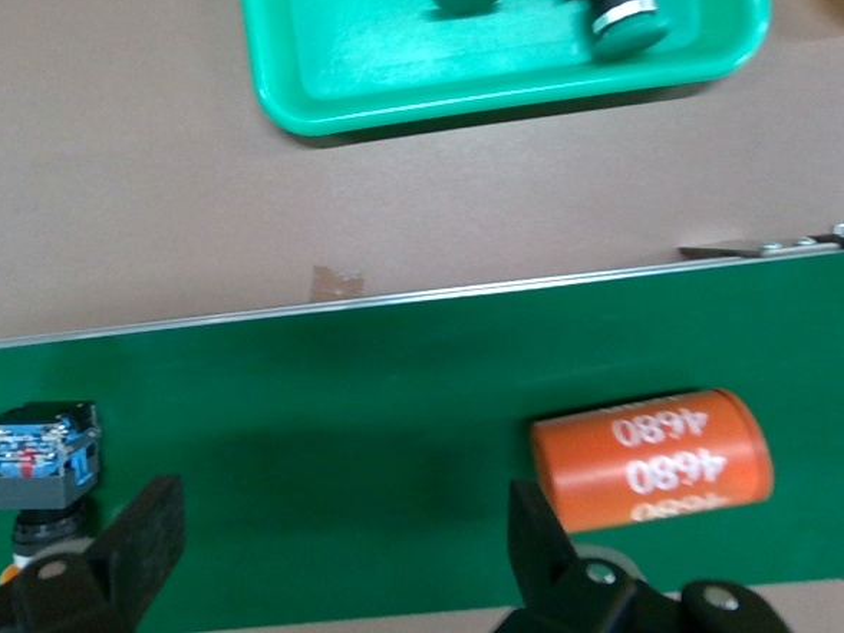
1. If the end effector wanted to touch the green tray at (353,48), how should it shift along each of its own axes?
0.2 in left, 6.8 in up, 6.0 in forward
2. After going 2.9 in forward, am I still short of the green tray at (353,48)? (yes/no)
Yes
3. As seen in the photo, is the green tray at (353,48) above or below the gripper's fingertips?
Above
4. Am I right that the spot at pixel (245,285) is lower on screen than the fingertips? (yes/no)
No
